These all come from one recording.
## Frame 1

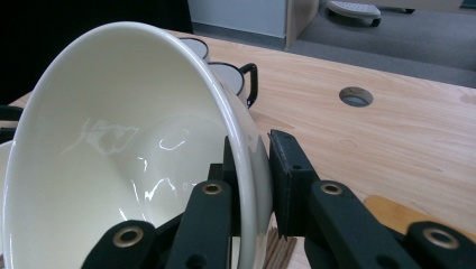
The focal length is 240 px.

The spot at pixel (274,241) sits 24 cm from the camera.
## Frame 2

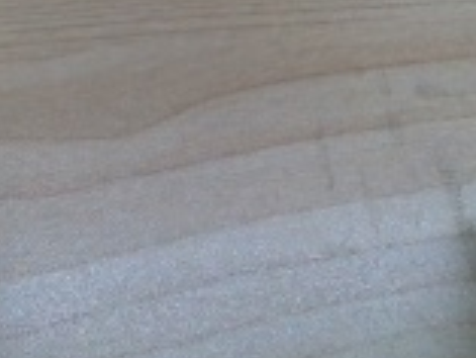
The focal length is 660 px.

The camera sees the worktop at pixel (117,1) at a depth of 13 cm.
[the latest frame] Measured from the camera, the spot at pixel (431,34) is 13 cm away.
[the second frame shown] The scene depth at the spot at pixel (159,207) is 11 cm.
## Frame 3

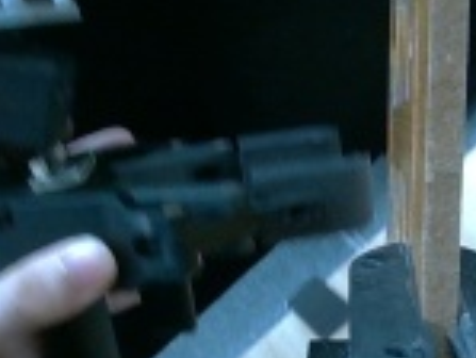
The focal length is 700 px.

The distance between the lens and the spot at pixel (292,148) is 27 cm.
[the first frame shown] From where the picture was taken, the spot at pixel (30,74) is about 121 cm away.
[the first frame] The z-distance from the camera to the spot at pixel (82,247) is 14 cm.
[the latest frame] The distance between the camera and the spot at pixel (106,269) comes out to 21 cm.
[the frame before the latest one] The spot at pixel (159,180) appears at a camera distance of 11 cm.
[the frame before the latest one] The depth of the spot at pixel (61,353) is 10 cm.
